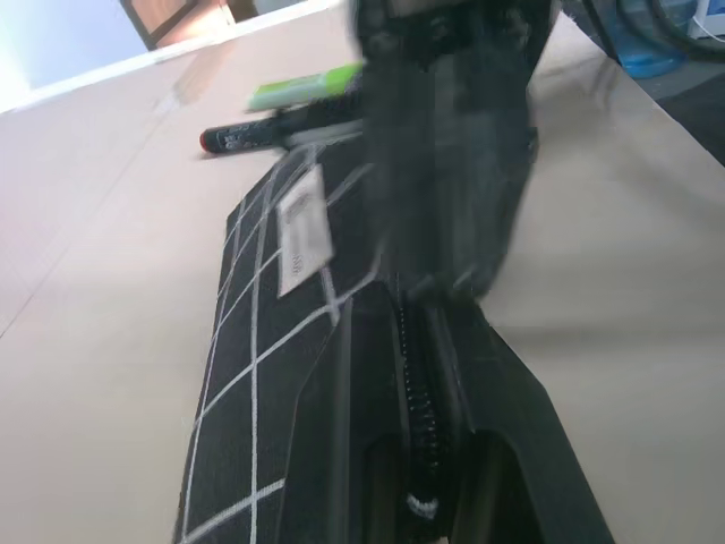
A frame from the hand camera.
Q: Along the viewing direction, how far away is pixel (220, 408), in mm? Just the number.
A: 141
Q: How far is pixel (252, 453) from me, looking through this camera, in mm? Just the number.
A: 118
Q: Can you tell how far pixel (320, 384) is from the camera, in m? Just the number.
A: 0.064
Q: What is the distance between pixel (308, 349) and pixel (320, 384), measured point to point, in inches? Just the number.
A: 2.3
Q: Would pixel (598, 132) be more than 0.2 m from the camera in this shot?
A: Yes
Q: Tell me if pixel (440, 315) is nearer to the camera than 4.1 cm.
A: No
